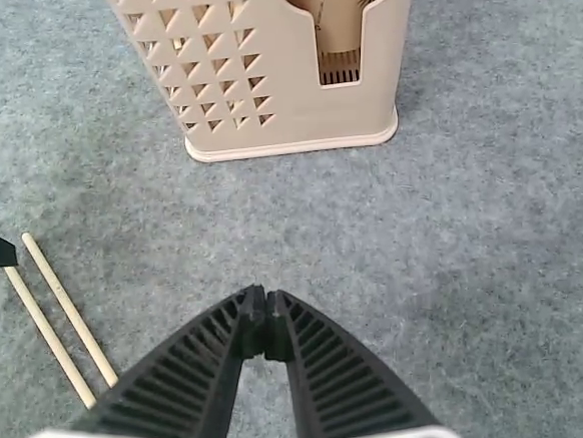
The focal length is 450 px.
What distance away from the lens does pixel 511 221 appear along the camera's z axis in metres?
0.260

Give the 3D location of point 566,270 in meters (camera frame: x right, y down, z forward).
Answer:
(0.150, 0.028, 0.243)

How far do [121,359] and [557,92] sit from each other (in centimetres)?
31.8

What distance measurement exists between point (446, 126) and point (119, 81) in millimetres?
245

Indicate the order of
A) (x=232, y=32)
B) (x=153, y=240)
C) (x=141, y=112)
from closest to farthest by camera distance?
(x=232, y=32) → (x=153, y=240) → (x=141, y=112)

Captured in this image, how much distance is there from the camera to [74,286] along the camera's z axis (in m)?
0.278

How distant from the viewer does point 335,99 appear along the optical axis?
0.863 ft

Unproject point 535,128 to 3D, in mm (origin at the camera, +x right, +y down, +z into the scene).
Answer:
(155, -57, 286)

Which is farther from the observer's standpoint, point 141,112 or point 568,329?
point 141,112

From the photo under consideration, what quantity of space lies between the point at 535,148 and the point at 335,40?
14.7 centimetres

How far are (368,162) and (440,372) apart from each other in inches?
5.25

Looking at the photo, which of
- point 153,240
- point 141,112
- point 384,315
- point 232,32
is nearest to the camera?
point 232,32

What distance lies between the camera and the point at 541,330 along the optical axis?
231mm

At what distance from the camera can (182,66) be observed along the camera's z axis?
0.237 metres

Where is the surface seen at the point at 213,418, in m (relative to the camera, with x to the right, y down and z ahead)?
(-0.015, 0.038, 0.086)

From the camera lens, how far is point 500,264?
0.250 m

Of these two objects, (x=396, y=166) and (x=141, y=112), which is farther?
(x=141, y=112)

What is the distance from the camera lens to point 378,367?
0.094 meters

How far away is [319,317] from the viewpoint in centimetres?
11.4

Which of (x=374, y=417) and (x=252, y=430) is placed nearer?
(x=374, y=417)

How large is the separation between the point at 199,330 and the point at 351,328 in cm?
15.1

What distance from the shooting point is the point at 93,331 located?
263 millimetres

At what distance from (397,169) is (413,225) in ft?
0.131
